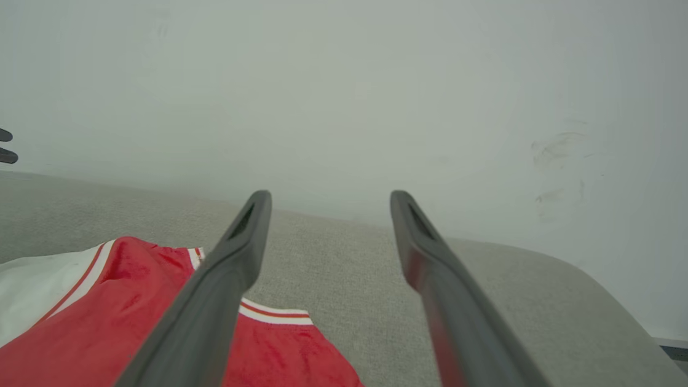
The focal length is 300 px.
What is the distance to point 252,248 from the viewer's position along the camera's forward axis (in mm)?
84

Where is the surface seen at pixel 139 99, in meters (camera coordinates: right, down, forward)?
(-0.430, -0.198, 0.591)

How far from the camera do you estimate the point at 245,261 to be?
0.082 metres

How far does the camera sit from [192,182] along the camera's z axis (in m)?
0.657

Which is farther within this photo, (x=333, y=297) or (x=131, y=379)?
(x=333, y=297)

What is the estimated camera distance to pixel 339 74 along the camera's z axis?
53.4 centimetres

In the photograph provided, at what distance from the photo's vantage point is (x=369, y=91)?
542 mm

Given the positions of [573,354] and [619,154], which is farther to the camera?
[619,154]

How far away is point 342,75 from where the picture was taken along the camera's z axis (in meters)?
0.535

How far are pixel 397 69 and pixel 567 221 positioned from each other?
0.448 meters

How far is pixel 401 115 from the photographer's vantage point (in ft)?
1.820

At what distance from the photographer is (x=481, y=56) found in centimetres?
50.2

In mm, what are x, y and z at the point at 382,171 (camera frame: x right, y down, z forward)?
(76, -44, 603)

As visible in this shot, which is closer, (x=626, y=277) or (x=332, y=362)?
(x=332, y=362)

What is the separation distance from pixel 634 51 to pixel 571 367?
50.9 centimetres

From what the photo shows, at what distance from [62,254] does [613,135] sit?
829mm

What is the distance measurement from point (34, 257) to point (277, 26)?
0.478 m

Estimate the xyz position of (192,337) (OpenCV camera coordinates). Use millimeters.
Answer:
(-31, 30, 60)

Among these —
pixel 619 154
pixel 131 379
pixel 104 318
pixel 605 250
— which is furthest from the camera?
pixel 605 250

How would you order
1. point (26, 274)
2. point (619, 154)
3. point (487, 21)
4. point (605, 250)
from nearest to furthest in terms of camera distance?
point (26, 274)
point (487, 21)
point (619, 154)
point (605, 250)

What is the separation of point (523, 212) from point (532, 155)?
0.118m

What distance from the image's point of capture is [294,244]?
1.235ft

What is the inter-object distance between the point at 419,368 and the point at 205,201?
38.1 centimetres
